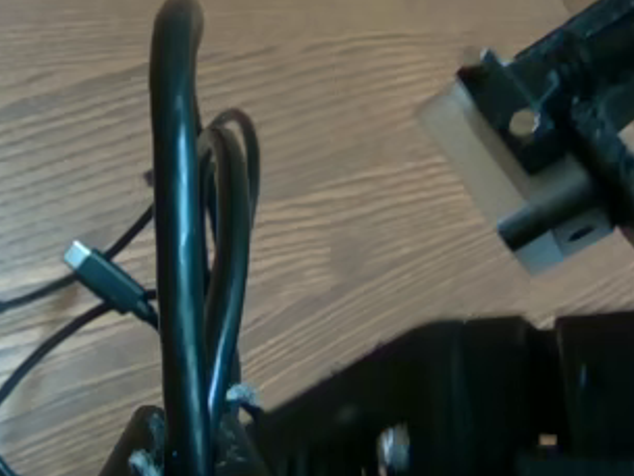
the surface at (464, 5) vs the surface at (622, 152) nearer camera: the surface at (622, 152)
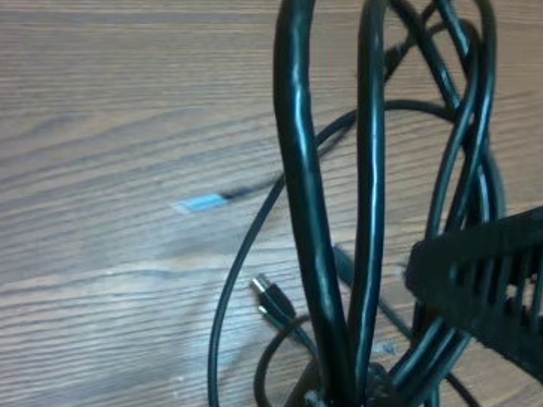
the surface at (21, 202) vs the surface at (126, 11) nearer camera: the surface at (21, 202)
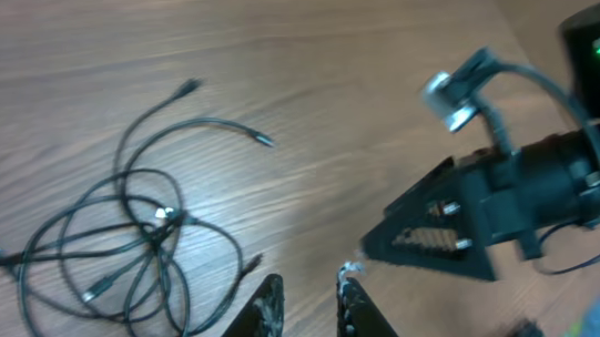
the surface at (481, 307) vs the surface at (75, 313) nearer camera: the surface at (75, 313)
